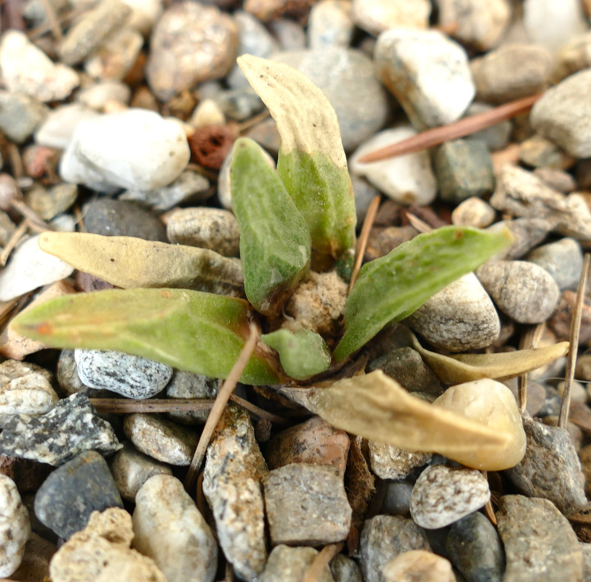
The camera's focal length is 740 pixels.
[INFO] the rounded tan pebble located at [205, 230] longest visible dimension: 1.3 cm.
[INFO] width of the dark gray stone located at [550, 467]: 1.0 cm.
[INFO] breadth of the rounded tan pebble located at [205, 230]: 0.7 cm.
